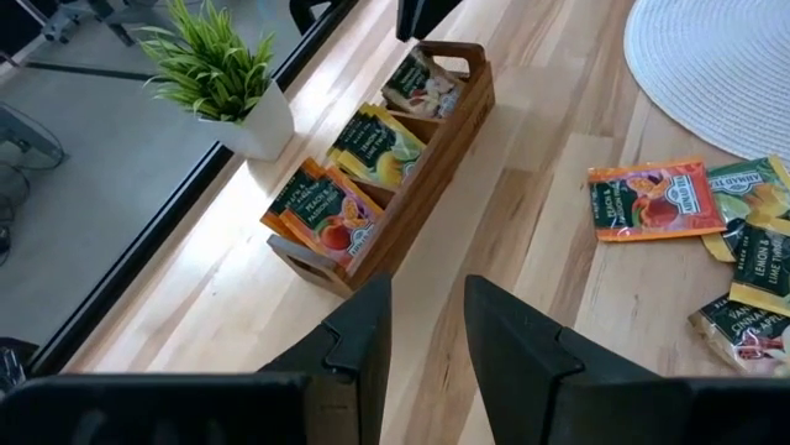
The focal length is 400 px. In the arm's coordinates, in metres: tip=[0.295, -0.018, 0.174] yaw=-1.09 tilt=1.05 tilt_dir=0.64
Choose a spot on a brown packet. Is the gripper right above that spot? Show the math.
Brown packet: pixel (744, 331)
Where the gripper would land: (489, 432)
Error right in the image ≈ 0.149 m
Error up in the image ≈ 0.041 m
Image right, in the arm's axes = (cos(yaw), sin(yaw)) = (cos(-1.09), sin(-1.09)) = (0.462, -0.887)
Image up, in the arm's axes = (-sin(yaw), cos(yaw)) = (0.887, 0.462)
Move = error right × image right + error up × image up = 0.149 × (0.462, -0.887) + 0.041 × (0.887, 0.462) = (0.105, -0.113) m
Goal = tip + move = (0.295, -0.018) + (0.105, -0.113) = (0.400, -0.131) m
Distance to move = √(0.105² + (-0.113)²) = 0.154 m
Lined up (within 0.02 m)? 0.154 ≥ 0.02, so no
